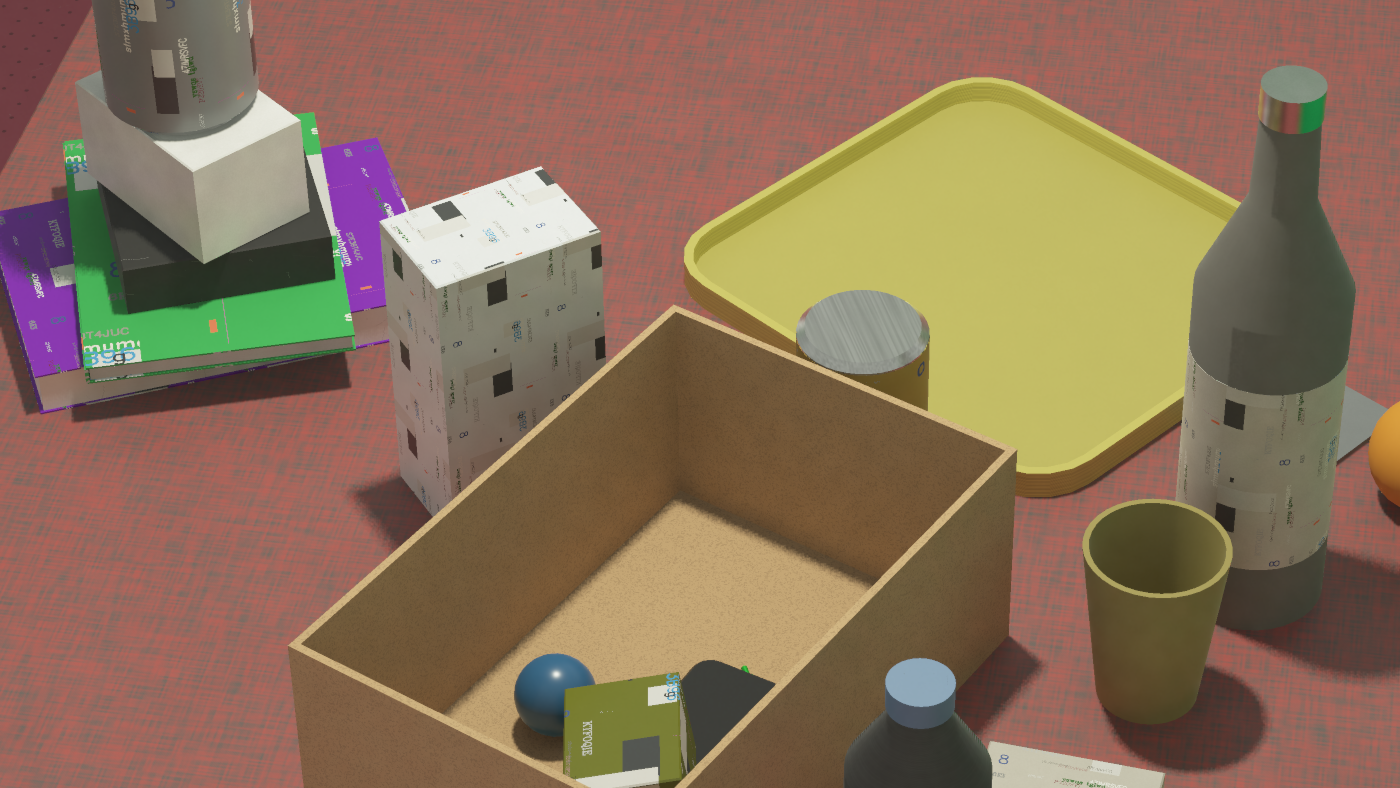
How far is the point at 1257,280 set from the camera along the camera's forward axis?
1.805m

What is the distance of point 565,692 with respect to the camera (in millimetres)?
1825

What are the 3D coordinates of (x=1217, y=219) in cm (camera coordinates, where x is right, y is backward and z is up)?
(29.0, -218.4, 9.8)

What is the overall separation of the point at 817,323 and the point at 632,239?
280mm

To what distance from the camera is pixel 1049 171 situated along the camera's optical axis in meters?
2.222

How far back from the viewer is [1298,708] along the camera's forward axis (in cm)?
188.4

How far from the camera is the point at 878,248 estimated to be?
7.115 feet

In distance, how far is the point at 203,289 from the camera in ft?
6.827

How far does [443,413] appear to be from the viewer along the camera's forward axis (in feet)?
6.339

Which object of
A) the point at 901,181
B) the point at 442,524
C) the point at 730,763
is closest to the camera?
the point at 730,763

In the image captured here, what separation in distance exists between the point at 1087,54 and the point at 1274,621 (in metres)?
0.505

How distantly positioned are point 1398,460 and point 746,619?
338mm

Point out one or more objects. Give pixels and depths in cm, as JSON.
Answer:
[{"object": "bottle", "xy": [1270, 367], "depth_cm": 182.2}, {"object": "cup", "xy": [1153, 604], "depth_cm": 181.5}]

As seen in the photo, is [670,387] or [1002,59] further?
[1002,59]

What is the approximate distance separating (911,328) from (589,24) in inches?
19.69

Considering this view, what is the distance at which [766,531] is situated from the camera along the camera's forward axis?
1.986 metres

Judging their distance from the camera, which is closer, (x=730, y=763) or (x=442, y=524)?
(x=730, y=763)

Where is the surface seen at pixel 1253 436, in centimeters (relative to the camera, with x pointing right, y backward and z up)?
(26.2, -185.0, -2.0)
